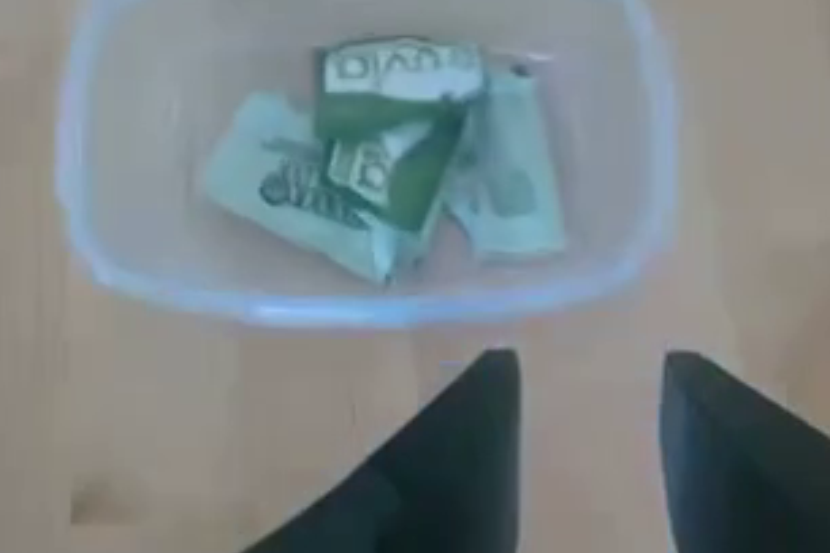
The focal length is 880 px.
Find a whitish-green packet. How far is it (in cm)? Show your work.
Location: (400, 82)
Endpoints: (318, 92), (483, 80)
Size in the image = √((483 - 318)² + (92 - 80)²) = 165 px
Real size ≈ 4.6 cm
Distance = focal length × real size / size in the image = 880 × 4.6 / 165 = 24.5 cm
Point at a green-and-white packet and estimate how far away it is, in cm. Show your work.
Location: (500, 196)
Endpoints: (487, 98), (512, 259)
Size in the image = √((512 - 487)² + (259 - 98)²) = 163 px
Real size ≈ 4.5 cm
Distance = focal length × real size / size in the image = 880 × 4.5 / 163 = 24.3 cm
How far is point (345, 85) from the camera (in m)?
0.243
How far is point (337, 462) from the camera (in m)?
0.237
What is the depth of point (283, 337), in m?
0.243
